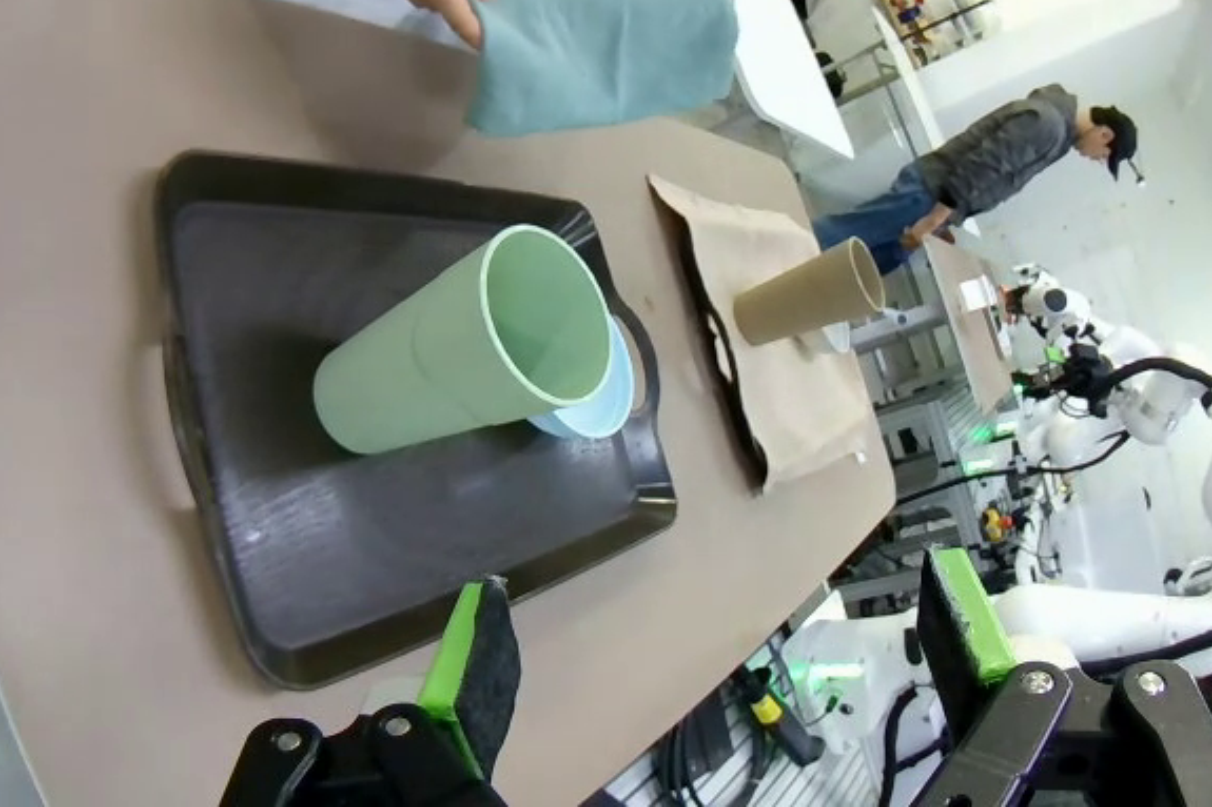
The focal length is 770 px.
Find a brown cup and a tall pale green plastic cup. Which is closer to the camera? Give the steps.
Brown cup: pixel (837, 285), depth ≈ 80.0 cm
Tall pale green plastic cup: pixel (458, 342), depth ≈ 31.9 cm
Compare the depths: 31.9 < 80.0
Closer to the camera: tall pale green plastic cup
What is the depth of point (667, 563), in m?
0.631
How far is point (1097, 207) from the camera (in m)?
3.832
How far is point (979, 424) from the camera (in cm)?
267.5
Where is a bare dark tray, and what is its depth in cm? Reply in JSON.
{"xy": [346, 555], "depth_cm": 38.5}
